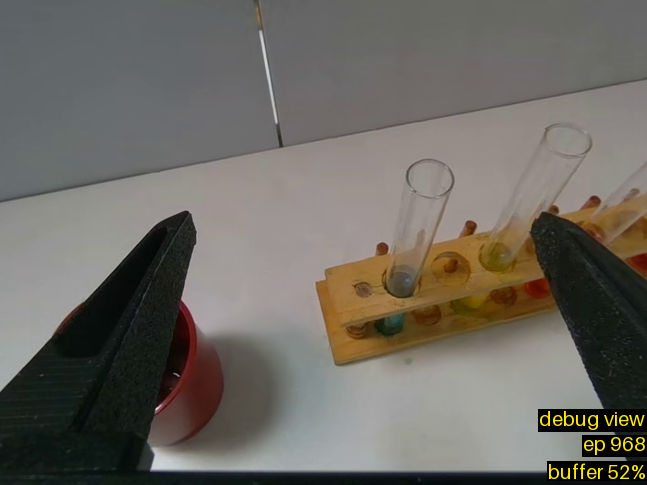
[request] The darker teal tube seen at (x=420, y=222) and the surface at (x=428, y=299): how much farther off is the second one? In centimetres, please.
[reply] Approximately 6.6cm.
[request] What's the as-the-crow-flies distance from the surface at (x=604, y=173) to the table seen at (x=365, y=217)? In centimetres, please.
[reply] Approximately 22.9cm.
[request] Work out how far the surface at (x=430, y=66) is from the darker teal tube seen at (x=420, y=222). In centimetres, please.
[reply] Approximately 25.4cm.
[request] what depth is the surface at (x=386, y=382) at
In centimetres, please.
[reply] Approximately 30.9cm.
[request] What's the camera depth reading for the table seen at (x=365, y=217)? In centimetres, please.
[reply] Approximately 38.3cm.
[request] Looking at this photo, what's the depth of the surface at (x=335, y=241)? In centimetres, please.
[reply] Approximately 37.1cm.
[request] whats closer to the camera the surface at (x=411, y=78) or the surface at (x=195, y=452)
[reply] The surface at (x=195, y=452).
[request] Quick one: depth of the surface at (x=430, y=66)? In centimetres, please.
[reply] Approximately 38.2cm.
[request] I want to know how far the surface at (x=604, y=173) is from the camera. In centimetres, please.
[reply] Approximately 39.7cm.
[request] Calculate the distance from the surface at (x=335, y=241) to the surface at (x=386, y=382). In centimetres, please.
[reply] Approximately 12.3cm.
